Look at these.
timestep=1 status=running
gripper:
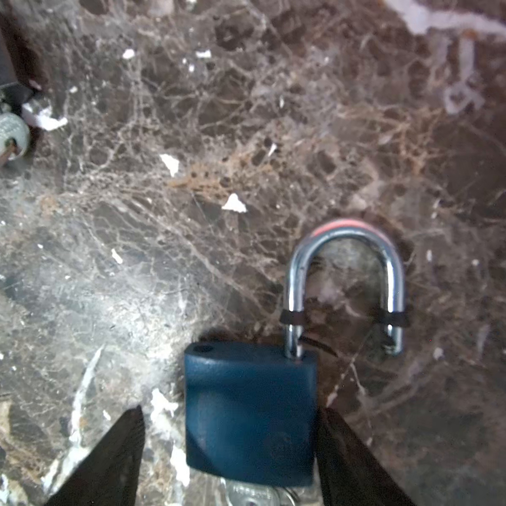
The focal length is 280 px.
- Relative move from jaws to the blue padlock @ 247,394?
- right 0.8cm, then up 1.2cm, then forward 0.1cm
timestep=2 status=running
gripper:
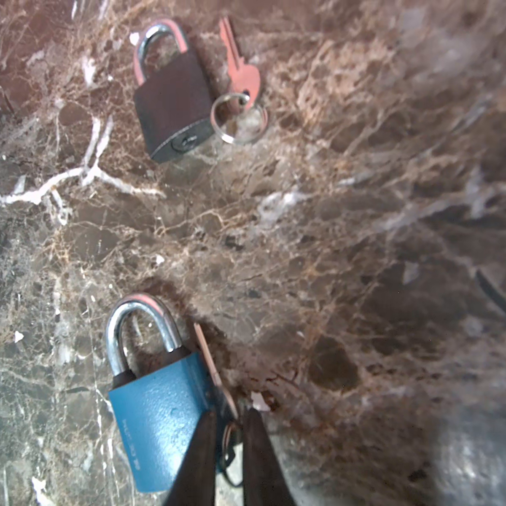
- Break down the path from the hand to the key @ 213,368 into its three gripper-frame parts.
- left 0.4cm, then up 0.2cm, then forward 2.1cm
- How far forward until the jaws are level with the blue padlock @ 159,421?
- 0.9cm
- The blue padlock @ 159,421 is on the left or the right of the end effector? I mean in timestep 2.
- left
